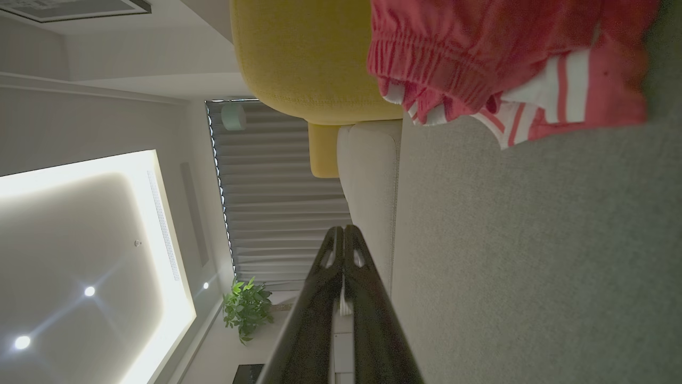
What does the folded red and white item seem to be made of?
Soft fabric
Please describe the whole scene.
This is a room seen sideways from a camera mounted above a dark gripper. Folded red and white fabric lies on a grey upholstered surface near a yellow cushion. Beyond it are grey curtains, a leafy green plant and a pale ceiling.
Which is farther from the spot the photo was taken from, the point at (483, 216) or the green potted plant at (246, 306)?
The green potted plant at (246, 306) is more distant.
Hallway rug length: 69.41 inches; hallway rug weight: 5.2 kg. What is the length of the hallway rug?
69.41 inches
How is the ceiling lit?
Bright recessed strip lighting and small spotlights
